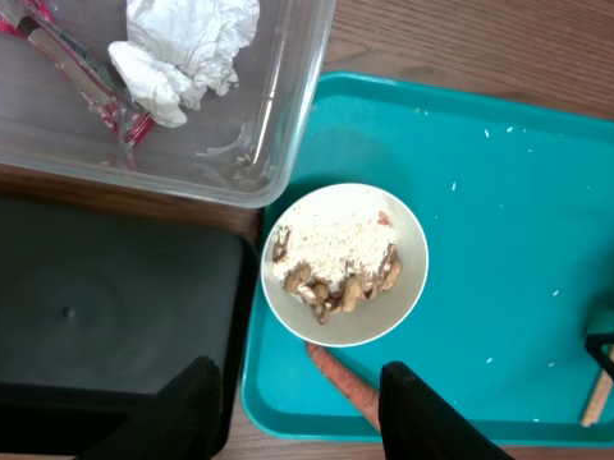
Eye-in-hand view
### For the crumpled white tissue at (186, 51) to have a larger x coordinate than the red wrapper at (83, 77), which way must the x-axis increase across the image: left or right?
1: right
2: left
1

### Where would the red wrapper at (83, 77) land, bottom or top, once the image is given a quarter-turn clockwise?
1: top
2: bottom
1

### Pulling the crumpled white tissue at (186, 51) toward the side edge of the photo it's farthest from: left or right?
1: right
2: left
1

